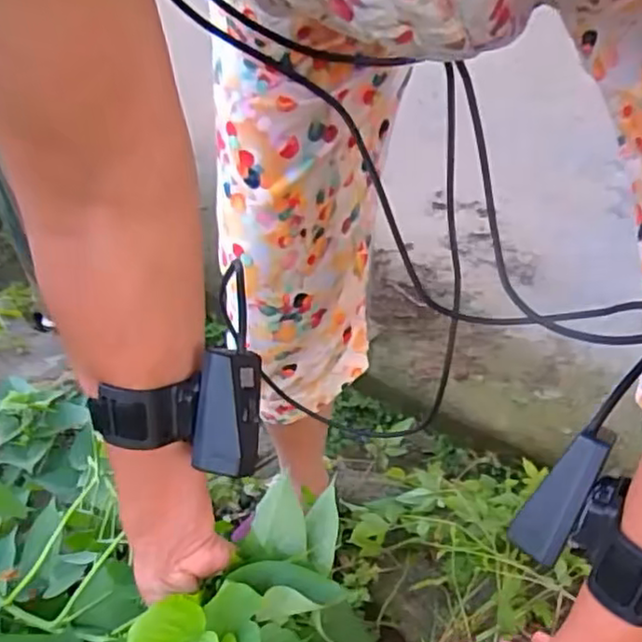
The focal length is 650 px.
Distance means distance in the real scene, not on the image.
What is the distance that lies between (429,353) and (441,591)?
1.437 metres

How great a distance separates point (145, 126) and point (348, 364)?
391 millimetres

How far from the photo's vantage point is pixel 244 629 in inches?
14.77

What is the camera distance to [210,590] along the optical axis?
0.411m

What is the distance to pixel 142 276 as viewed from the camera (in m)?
0.345

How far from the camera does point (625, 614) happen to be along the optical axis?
0.253m

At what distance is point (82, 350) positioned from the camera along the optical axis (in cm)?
35.8

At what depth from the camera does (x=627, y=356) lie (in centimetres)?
204.9

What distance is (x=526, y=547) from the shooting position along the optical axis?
1.000ft

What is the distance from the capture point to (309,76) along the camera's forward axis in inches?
19.34

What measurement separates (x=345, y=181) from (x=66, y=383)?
3.126 feet

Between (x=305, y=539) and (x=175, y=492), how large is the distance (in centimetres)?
10.2

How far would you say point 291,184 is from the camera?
502 millimetres

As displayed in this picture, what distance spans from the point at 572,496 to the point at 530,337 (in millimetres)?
1805

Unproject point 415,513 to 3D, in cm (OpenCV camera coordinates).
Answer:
(12.2, 25.1, 78.3)

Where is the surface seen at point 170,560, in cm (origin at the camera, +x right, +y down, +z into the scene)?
(-9.5, 15.8, 40.0)

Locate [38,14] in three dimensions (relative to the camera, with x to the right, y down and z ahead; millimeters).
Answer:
(-96, -98, 269)
